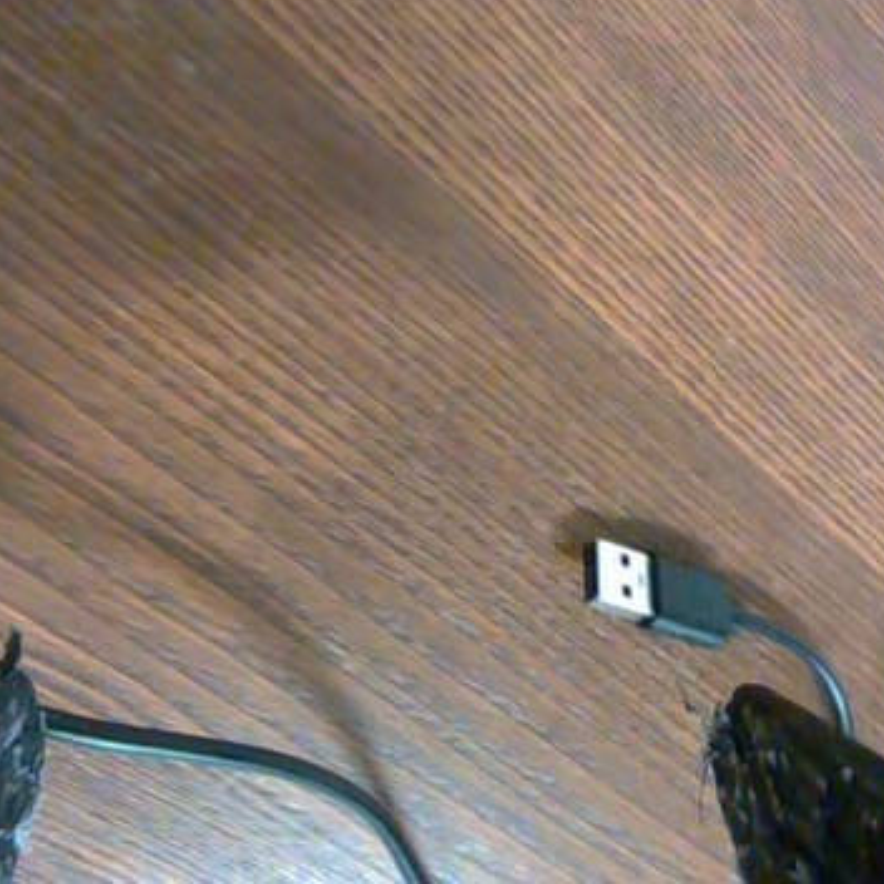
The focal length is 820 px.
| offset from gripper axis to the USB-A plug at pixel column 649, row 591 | 4.8 cm right, 2.1 cm down |
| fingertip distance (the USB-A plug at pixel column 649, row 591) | 7.5 cm |
